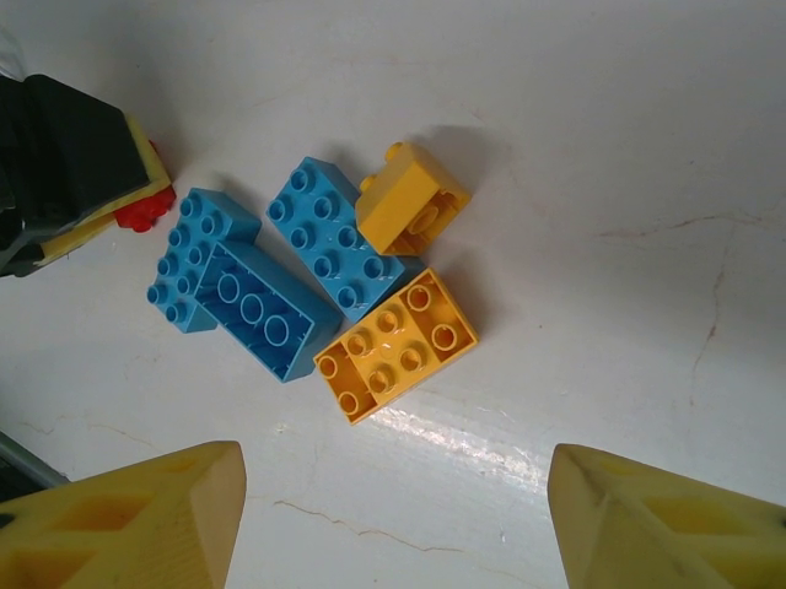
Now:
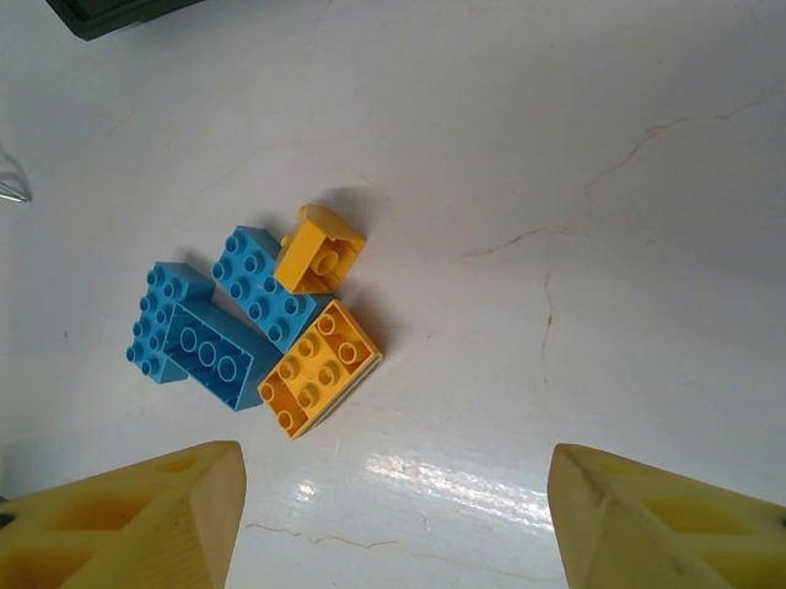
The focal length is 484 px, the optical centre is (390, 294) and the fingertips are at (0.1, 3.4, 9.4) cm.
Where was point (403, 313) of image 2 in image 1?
[510, 293]
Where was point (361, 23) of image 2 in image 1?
out of view
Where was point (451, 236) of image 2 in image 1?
[591, 206]
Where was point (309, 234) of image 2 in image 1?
[416, 183]
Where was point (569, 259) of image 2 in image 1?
[756, 259]
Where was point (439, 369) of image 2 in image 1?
[548, 368]
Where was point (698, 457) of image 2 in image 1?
out of view
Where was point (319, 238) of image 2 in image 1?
[430, 191]
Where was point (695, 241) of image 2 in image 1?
out of view
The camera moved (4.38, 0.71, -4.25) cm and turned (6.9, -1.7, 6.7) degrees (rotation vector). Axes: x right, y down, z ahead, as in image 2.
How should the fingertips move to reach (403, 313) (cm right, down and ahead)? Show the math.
Match in image 1: (510, 293)
Lens distortion: small
Without the rotation = (510, 293) rotated by (-6.9, 1.7, -6.7) degrees = (529, 337)
Shift in x = 529 - 403 = 126 px
Pixels from centre = 529 - 390 = 139 px
Depth = (focal length * move right - pixels from centre * move ahead) / shift = (484 * 4.38 - 139 * (-4.25)) / 126 = (2119.92 - (-590.75)) / 126 = 2710.67 / 126 = 21.5 cm
Right of the camera = (x - centre x) * depth / focal length = (403 - 390) * 21.5 / 484 = 0.6 cm
Down from the camera = (y - centre y) * depth / focal length = (313 - 294) * 21.5 / 484 = 0.8 cm
From the fingertips = (right, down, depth) - fingertips = (0.6, 0.8, 21.5) - (0.1, 3.4, 9.4) = (0.5, -2.6, 12.1) cm
If I closed now, would that point be between the fingertips? no
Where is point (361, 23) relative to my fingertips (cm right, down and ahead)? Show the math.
Match in image 1: out of view, so can't triangulate
Depth: about 22.7 cm
Right of the camera = (x - centre x) * depth / focal length = (361 - 390) * 22.7 / 484 = -1.4 cm
Down from the camera = (y - centre y) * depth / focal length = (23 - 294) * 22.7 / 484 = -12.7 cm
From the fingertips = (right, down, depth) - fingertips = (-1.4, -12.7, 22.7) - (0.1, 3.4, 9.4) = (-1.5, -16.1, 13.3) cm
If I closed now, would that point be between the fingertips? no
